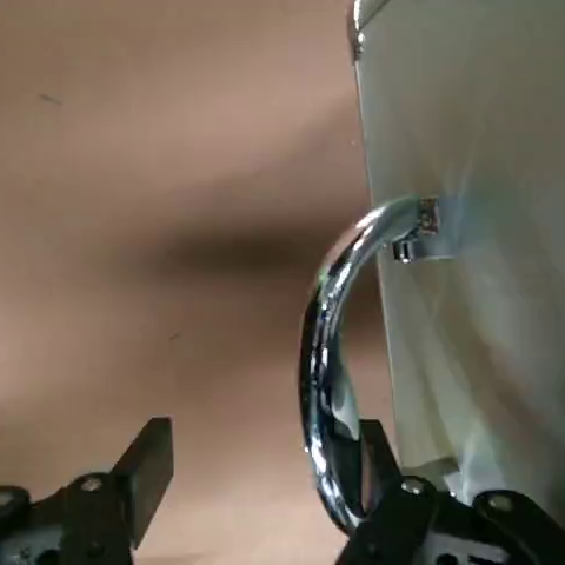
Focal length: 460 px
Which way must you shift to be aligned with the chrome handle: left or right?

right

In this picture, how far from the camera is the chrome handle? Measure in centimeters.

15.3 centimetres

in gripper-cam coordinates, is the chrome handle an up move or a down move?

up

